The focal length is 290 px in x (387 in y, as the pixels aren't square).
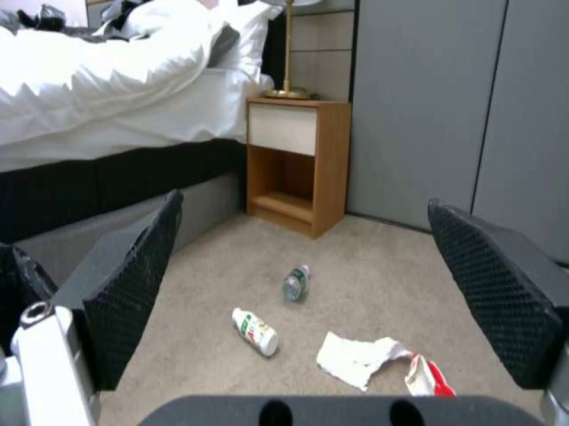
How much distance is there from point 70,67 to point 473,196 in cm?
143.8

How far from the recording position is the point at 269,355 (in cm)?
66.6

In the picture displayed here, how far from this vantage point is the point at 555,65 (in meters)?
1.031

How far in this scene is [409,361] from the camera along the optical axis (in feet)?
2.174

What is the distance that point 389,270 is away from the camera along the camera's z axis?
1034 millimetres

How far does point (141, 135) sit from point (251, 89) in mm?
562

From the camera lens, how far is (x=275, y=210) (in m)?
1.353

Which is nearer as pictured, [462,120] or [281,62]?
[462,120]

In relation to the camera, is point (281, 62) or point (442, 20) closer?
point (442, 20)

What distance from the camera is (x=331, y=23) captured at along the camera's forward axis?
52.78 inches

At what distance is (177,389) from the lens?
58.5cm

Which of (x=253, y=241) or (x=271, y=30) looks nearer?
(x=253, y=241)

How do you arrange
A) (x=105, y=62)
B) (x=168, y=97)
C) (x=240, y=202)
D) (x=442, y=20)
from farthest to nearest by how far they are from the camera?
(x=240, y=202), (x=442, y=20), (x=168, y=97), (x=105, y=62)

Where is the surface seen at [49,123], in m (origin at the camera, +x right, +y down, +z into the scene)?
(-0.538, -0.155, 0.653)

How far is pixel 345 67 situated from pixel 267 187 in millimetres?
580

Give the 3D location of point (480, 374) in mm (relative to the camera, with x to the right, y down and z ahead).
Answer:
(438, 270, 641)

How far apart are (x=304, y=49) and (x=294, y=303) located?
3.274 feet

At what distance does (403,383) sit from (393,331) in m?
0.152

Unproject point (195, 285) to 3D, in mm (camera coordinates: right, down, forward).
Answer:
(-279, 169, 902)

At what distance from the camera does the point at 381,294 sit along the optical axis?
898 millimetres

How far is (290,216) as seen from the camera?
1.307 meters

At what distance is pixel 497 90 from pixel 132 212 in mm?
1374

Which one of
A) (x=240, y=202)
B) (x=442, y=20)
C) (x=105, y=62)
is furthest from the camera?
(x=240, y=202)
